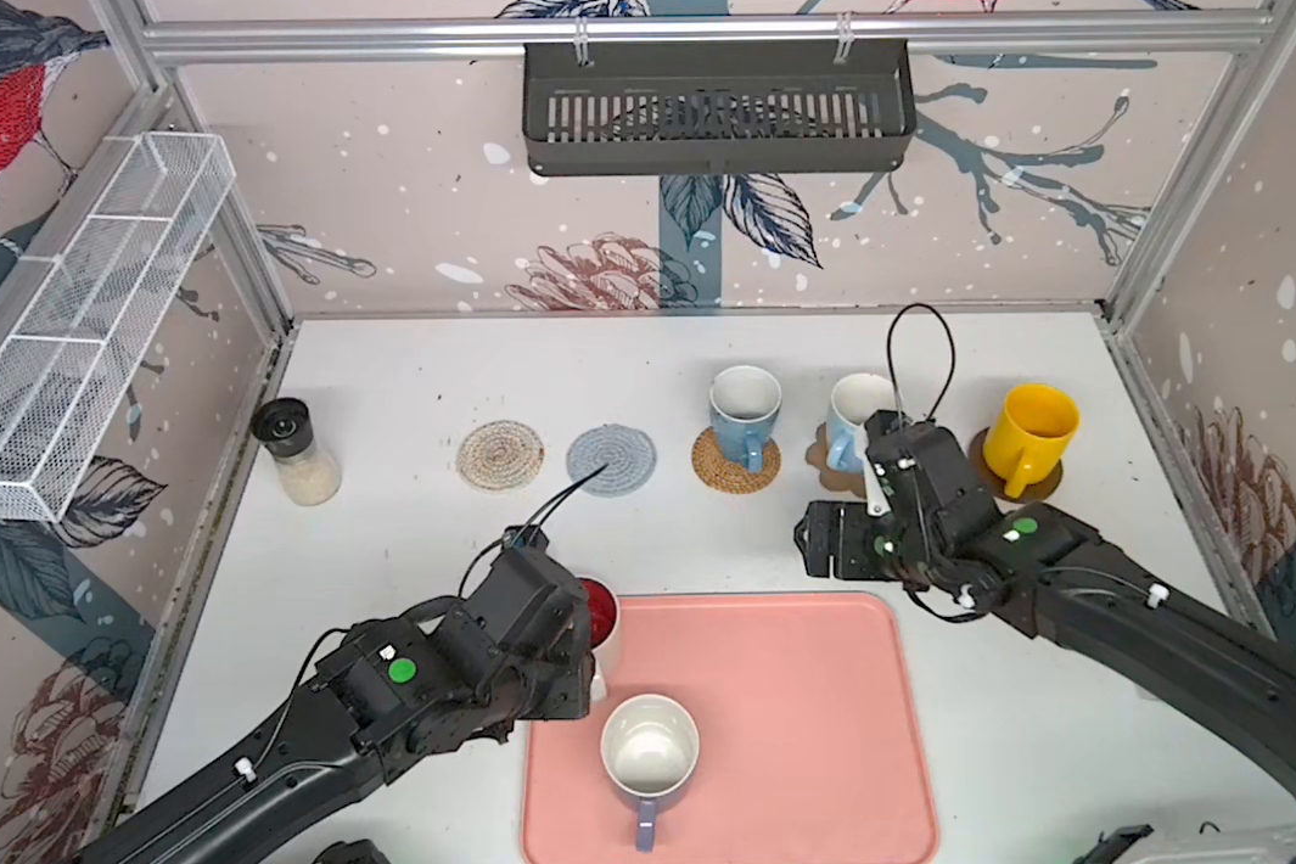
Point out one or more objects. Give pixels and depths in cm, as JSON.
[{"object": "black hanging basket", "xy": [712, 111], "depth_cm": 107.3}, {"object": "white wire mesh basket", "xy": [168, 184], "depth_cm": 93.9}, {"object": "white mug purple handle", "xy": [649, 747], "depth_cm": 84.6}]
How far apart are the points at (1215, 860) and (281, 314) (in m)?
1.195
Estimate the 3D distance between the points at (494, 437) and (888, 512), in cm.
56.6
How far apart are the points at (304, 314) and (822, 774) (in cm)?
91.2
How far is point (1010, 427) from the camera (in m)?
0.977
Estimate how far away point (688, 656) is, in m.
0.908
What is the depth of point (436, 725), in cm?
51.0
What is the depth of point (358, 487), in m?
1.063
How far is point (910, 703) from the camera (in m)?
0.875
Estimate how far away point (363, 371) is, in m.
1.185
